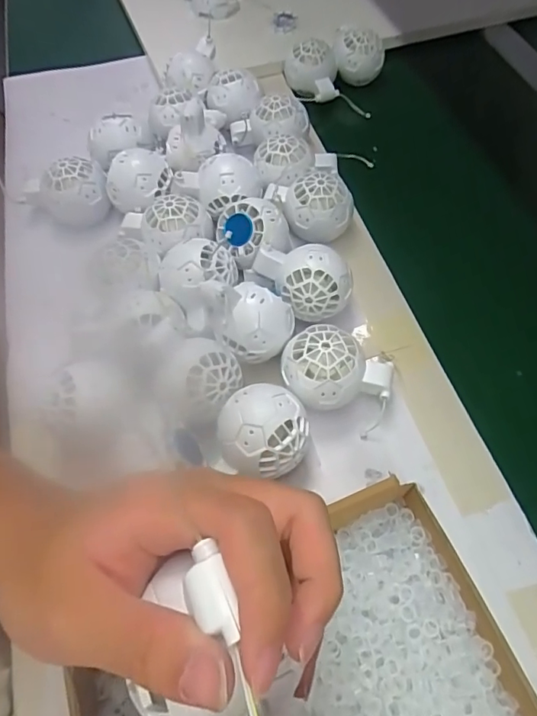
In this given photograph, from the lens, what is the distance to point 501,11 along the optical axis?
0.62 metres

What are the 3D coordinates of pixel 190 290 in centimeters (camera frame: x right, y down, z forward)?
(-6.1, -5.4, 39.2)

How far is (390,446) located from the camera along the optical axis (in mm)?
370

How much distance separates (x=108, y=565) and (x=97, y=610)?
0.01 meters

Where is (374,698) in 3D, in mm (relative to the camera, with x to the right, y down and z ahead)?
(57, 180, 273)

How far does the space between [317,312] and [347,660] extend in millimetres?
232

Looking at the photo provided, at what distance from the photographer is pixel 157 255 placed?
0.43m

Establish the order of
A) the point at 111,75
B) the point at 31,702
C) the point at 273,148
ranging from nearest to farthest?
the point at 31,702 < the point at 273,148 < the point at 111,75

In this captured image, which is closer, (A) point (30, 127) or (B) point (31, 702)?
(B) point (31, 702)

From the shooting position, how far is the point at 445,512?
13.74 inches

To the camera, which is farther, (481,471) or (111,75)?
(111,75)

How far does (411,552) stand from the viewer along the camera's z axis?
291mm

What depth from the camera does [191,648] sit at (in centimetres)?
14.3

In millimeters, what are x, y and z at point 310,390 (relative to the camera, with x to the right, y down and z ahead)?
(31, 22, 354)

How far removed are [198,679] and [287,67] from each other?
2.009 ft

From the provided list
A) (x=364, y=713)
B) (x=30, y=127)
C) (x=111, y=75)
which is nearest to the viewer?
(x=364, y=713)

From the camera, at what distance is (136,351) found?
1.163 ft

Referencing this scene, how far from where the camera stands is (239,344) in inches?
14.63

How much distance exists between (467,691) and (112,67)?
2.383 ft

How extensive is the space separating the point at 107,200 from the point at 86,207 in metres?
0.02

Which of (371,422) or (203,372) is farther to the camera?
(371,422)

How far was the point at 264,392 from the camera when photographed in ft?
1.12

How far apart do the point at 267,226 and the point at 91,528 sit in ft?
0.97
